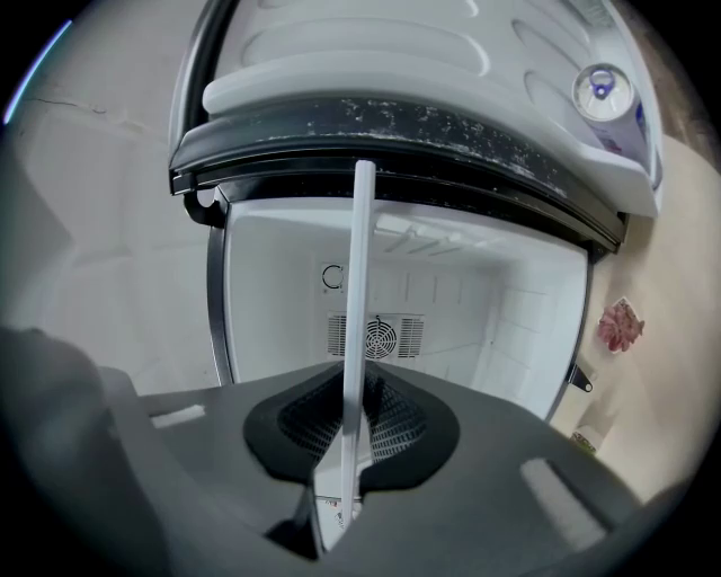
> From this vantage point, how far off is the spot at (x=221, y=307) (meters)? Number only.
0.120
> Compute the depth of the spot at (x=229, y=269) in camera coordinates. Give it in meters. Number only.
0.119
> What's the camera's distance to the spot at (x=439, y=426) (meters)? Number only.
0.047
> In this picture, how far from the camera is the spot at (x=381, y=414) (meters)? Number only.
0.079
